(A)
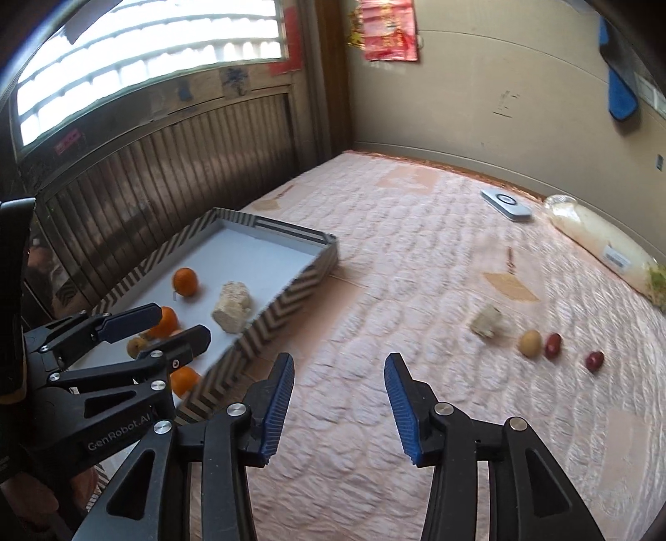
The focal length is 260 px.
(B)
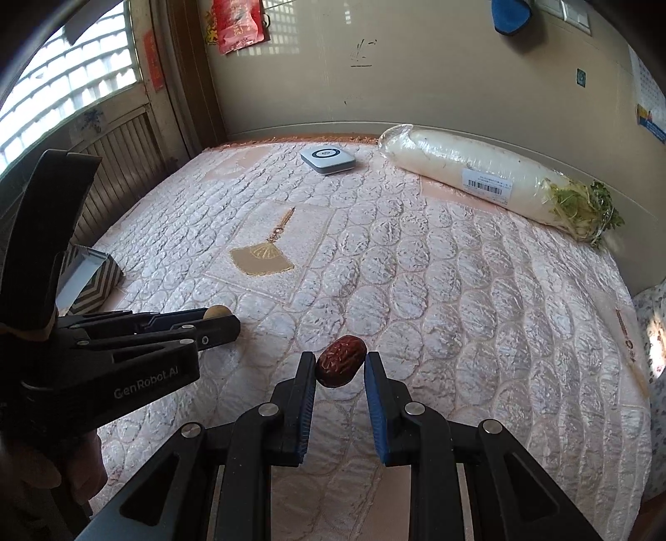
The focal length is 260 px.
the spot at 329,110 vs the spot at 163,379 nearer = spot at 163,379
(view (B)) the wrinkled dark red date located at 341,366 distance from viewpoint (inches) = 4.5
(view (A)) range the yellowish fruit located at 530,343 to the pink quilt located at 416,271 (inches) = 5.6
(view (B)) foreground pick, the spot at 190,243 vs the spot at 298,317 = spot at 298,317
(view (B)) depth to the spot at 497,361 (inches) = 5.6
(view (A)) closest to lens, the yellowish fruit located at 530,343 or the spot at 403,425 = spot at 403,425
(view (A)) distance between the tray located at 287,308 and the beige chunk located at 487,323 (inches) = 6.8
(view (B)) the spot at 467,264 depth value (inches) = 7.8
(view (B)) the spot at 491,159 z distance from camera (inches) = 8.5
